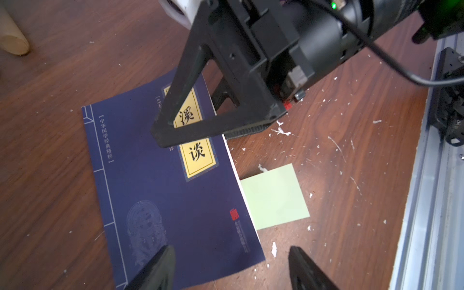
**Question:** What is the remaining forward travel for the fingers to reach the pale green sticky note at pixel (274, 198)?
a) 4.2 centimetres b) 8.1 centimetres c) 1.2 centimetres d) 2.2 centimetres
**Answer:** b

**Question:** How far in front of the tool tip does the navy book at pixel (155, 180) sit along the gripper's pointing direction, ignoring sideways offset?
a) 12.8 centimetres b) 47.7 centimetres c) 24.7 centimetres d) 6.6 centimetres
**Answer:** d

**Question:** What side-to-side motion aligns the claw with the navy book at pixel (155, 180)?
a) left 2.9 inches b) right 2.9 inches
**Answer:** a

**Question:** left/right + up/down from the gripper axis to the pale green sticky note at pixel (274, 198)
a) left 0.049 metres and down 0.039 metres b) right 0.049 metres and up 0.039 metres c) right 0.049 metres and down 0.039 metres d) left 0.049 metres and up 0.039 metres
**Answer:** c

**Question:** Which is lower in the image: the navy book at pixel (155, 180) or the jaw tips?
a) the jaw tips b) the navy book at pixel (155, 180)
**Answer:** a

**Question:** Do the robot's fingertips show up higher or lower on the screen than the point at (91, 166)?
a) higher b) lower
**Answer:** b

